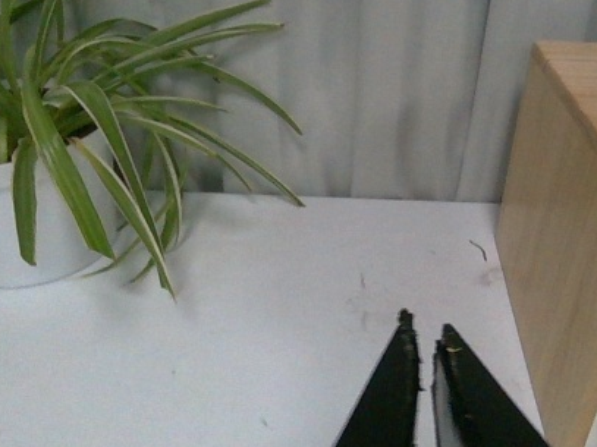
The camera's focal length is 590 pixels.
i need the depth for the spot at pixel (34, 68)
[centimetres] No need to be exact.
That's 53 centimetres.
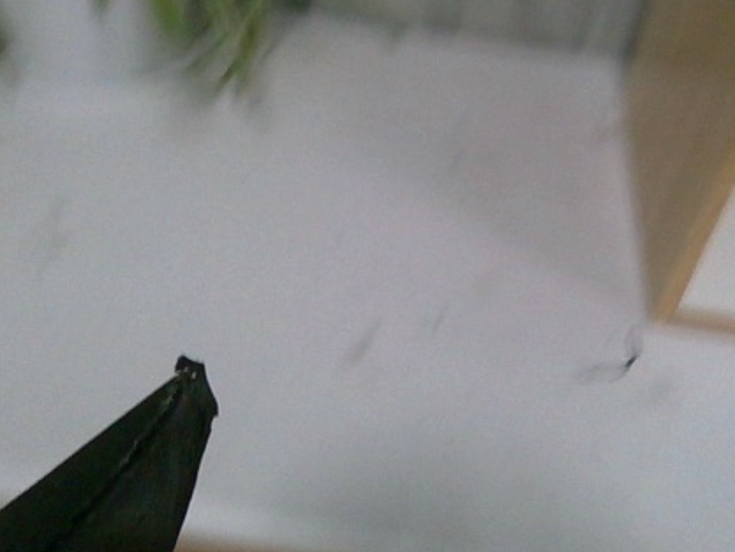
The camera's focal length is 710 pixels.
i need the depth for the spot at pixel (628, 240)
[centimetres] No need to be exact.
That's 46 centimetres.
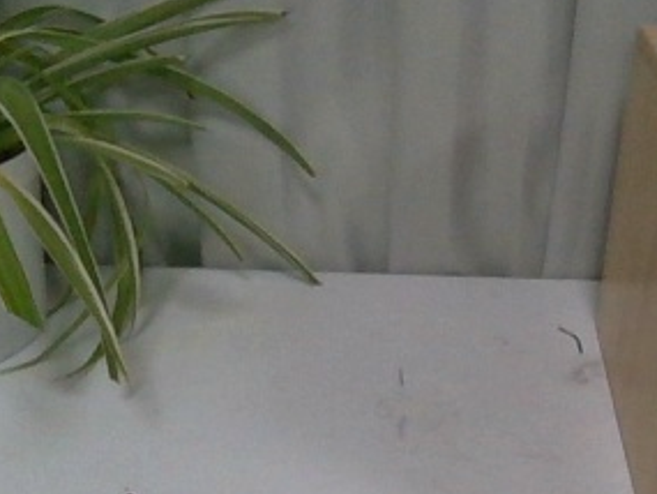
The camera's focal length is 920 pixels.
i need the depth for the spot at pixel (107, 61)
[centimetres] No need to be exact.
That's 63 centimetres.
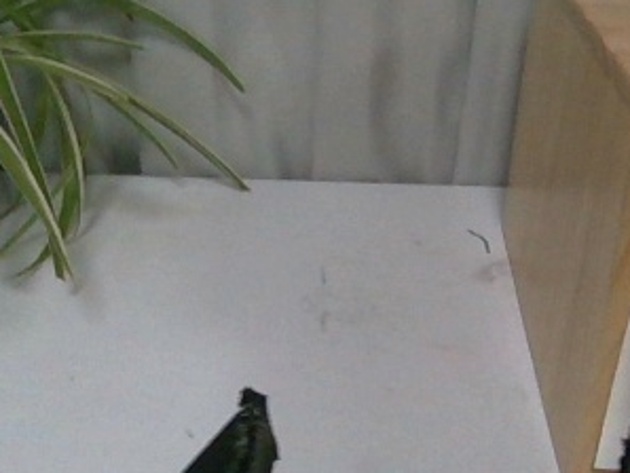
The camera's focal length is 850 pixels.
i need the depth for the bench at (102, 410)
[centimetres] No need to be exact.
That's 48 centimetres.
